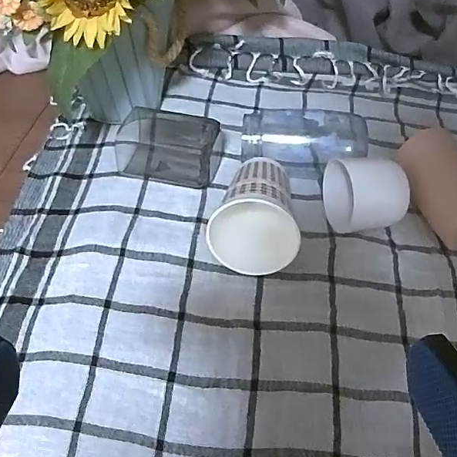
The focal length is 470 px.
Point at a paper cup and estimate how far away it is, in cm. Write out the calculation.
Position in the image: (256, 216)
Opposite edges: (223, 198), (301, 245)
Size in the image = sqrt((301 - 223)**2 + (245 - 198)**2) = 91 px
Physical size ~ 7.1 cm
Depth = focal length * physical size / size in the image = 470 * 7.1 / 91 = 36.7 cm
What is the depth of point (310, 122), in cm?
44.7
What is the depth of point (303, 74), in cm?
61.4
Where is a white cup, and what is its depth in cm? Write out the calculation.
Position in the image: (366, 193)
Opposite edges: (363, 157), (368, 231)
Size in the image = sqrt((368 - 363)**2 + (231 - 157)**2) = 74 px
Physical size ~ 6.5 cm
Depth = focal length * physical size / size in the image = 470 * 6.5 / 74 = 41.3 cm
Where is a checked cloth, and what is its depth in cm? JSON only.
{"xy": [218, 374], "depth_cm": 32.9}
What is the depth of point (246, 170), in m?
0.41
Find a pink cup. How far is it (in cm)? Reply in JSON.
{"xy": [448, 187], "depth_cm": 39.6}
